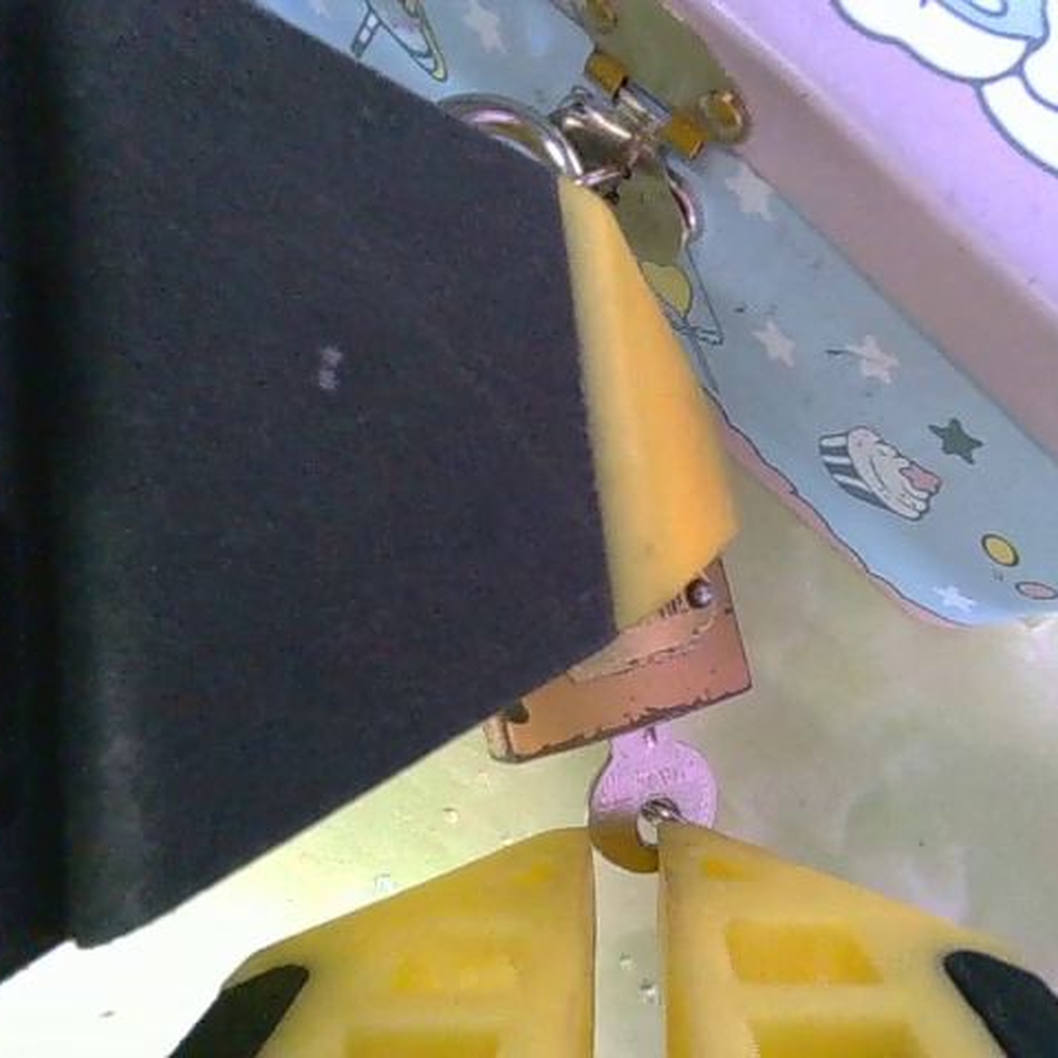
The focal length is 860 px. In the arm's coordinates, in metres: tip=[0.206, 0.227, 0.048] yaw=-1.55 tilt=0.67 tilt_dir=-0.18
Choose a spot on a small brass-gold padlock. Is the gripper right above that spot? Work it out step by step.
Small brass-gold padlock: pixel (635, 668)
Where the gripper would land: (614, 857)
Offset right in the image ≈ 0.000 m
Offset up in the image ≈ 0.020 m
Image right, in the arm's axes = (cos(yaw), sin(yaw)) = (cos(-1.55), sin(-1.55)) = (0.021, -1.000)
Image up, in the arm's axes = (-sin(yaw), cos(yaw)) = (1.000, 0.021)
Move = offset right × image right + offset up × image up = 0.000 × (0.021, -1.000) + 0.020 × (1.000, 0.021) = (0.020, 0.000) m
Goal = tip + move = (0.206, 0.227) + (0.020, 0.000) = (0.226, 0.227) m
Length of the move = √(0.020² + 0.000²) = 0.02000 m
Lined up (within 0.02 m)? 0.02000 ≥ 0.02, so no
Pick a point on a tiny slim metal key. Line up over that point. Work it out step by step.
Tiny slim metal key: pixel (653, 779)
Where the gripper would land: (614, 857)
Offset right in the image ≈ 0.005 m
Offset up in the image ≈ 0.009 m
Image right, in the arm's axes = (cos(yaw), sin(yaw)) = (cos(-1.55), sin(-1.55)) = (0.021, -1.000)
Image up, in the arm's axes = (-sin(yaw), cos(yaw)) = (1.000, 0.021)
Move = offset right × image right + offset up × image up = 0.005 × (0.021, -1.000) + 0.009 × (1.000, 0.021) = (0.009, -0.005) m
Goal = tip + move = (0.206, 0.227) + (0.009, -0.005) = (0.215, 0.222) m
Length of the move = √(0.009² + (-0.005)²) = 0.010 m
Lined up to begin with (within 0.02 m)? 0.010 < 0.02, so yes
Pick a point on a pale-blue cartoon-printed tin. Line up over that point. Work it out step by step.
Pale-blue cartoon-printed tin: pixel (1043, 331)
Where the gripper would land: (614, 857)
Offset right in the image ≈ 0.037 m
Offset up in the image ≈ 0.050 m
Image right, in the arm's axes = (cos(yaw), sin(yaw)) = (cos(-1.55), sin(-1.55)) = (0.021, -1.000)
Image up, in the arm's axes = (-sin(yaw), cos(yaw)) = (1.000, 0.021)
Move = offset right × image right + offset up × image up = 0.037 × (0.021, -1.000) + 0.050 × (1.000, 0.021) = (0.051, -0.036) m
Goal = tip + move = (0.206, 0.227) + (0.051, -0.036) = (0.257, 0.191) m
Length of the move = √(0.051² + (-0.036)²) = 0.062 m
Lined up to begin with (within 0.02 m)? 0.062 ≥ 0.02, so no
